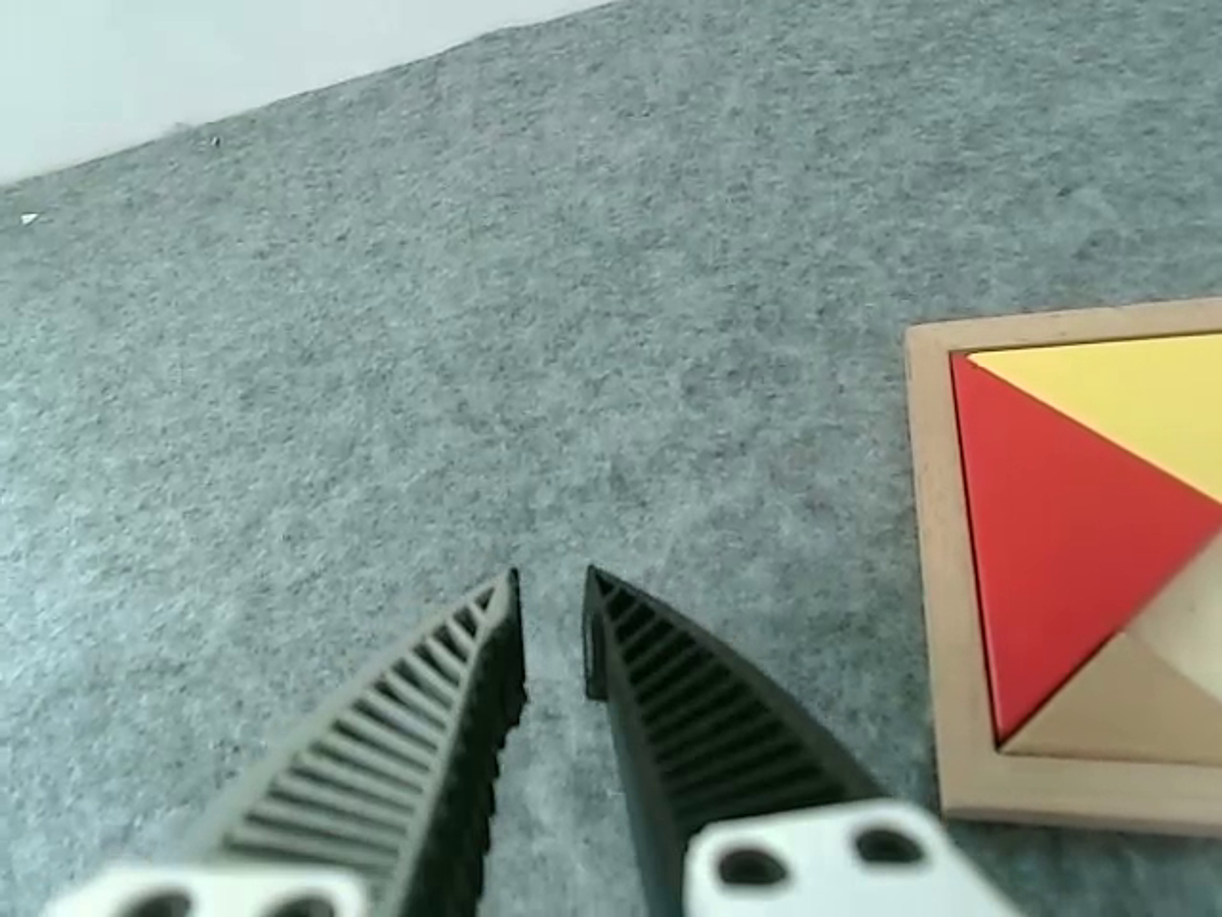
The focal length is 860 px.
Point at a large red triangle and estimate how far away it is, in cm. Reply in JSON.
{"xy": [1079, 526], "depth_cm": 18.5}
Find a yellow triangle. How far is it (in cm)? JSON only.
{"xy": [1148, 392], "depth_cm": 19.8}
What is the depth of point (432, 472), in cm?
25.9
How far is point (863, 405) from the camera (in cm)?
22.9
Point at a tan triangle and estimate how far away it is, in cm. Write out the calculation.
Position in the image: (1127, 707)
Endpoints: (1112, 758), (1118, 636)
Span in the image = sqrt((1118 - 1112)**2 + (758 - 636)**2) = 122 px
True span ~ 2.5 cm
Depth = focal length * true span / span in the image = 860 * 2.5 / 122 = 17.6 cm
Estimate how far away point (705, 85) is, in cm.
34.3
